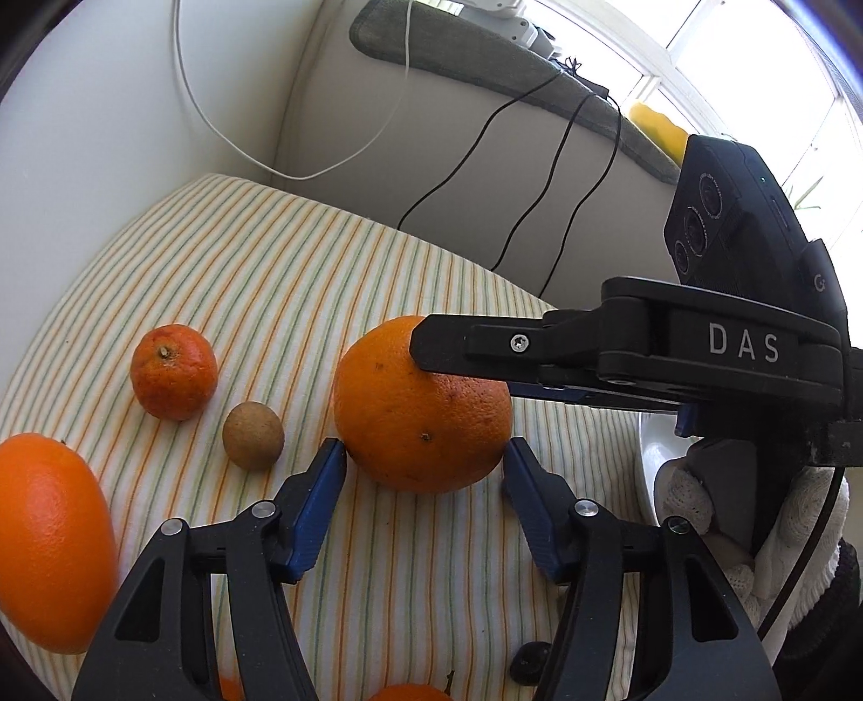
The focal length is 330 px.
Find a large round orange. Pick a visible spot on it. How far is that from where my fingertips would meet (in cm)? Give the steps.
Where the fingertips would meet: at (424, 444), depth ≈ 13.1 cm
Large round orange: at (420, 432), depth ≈ 10.3 cm
Ahead = object depth - fingertip depth = 10.3 - 13.1 = -2.8 cm
Right of the fingertips ≈ -0.1 cm
Down from the fingertips ≈ -1.1 cm
Straight-line distance = √(ahead² + right² + down²) = √((-2.8)² + (-0.1)² + (-1.1)²) = 3.0 cm
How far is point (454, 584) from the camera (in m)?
0.120
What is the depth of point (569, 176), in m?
0.308
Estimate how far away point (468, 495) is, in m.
0.147
